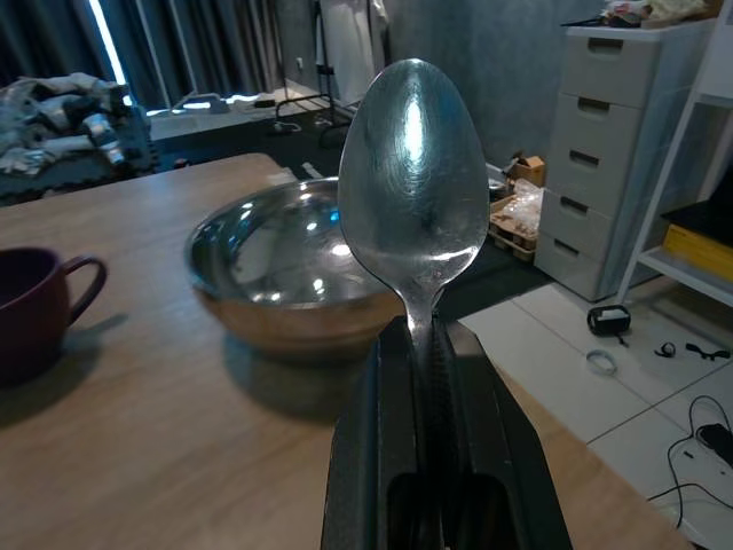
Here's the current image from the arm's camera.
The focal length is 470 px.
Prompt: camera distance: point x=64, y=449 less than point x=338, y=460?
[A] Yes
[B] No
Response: [B] No

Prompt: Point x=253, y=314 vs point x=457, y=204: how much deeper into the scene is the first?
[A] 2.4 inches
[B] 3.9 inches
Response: [B] 3.9 inches

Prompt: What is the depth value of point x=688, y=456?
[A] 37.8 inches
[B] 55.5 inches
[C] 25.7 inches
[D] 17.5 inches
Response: [A] 37.8 inches

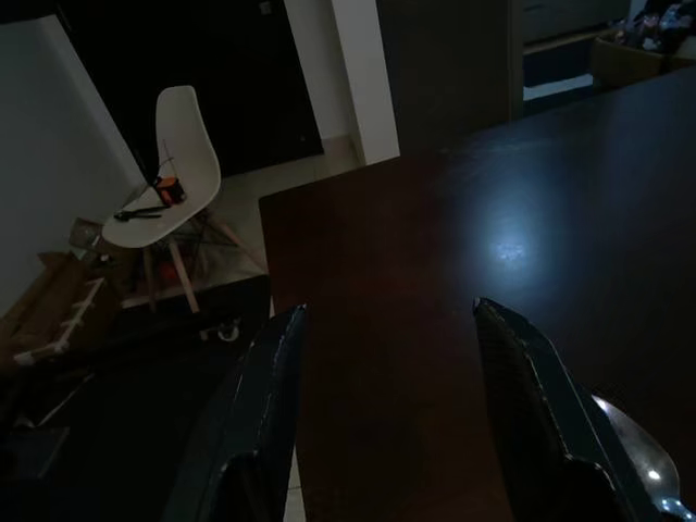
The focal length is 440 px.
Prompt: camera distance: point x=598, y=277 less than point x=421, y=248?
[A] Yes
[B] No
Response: [A] Yes

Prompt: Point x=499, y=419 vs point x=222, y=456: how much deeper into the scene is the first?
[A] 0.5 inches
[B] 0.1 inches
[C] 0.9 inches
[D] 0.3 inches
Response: [C] 0.9 inches

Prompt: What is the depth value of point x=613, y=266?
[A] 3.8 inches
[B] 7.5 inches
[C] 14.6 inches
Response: [C] 14.6 inches

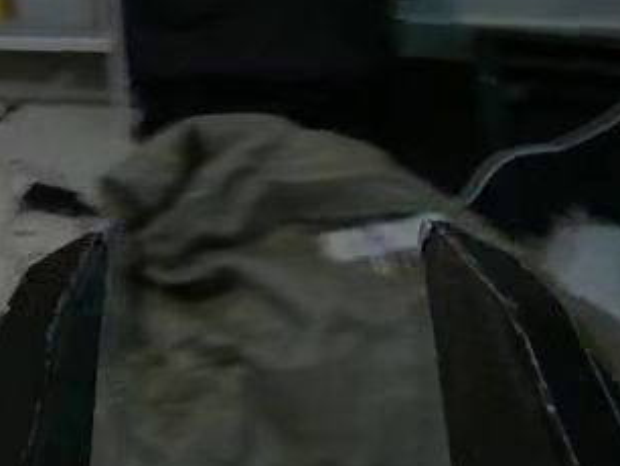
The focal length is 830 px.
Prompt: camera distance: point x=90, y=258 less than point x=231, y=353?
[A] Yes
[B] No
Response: [A] Yes

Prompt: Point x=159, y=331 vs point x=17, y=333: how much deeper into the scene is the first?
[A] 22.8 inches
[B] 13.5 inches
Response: [A] 22.8 inches

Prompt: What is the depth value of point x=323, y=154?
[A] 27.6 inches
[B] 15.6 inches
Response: [A] 27.6 inches

